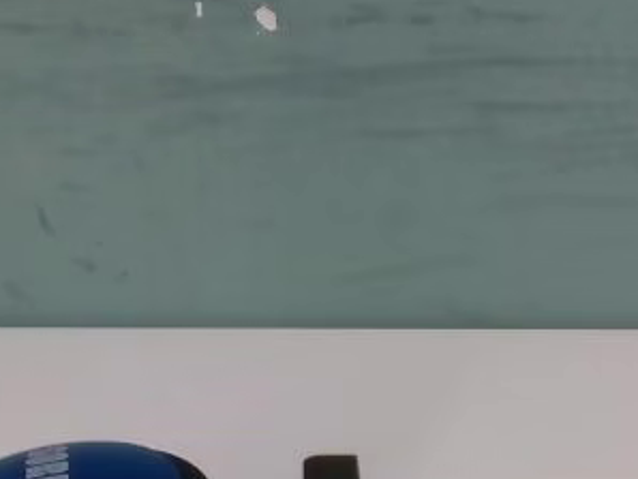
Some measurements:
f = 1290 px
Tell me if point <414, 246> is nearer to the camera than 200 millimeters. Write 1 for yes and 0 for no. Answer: 0
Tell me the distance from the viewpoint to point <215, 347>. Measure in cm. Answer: It's roughly 51 centimeters from the lens.
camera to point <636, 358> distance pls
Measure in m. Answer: Roughly 0.46 meters from the viewpoint.
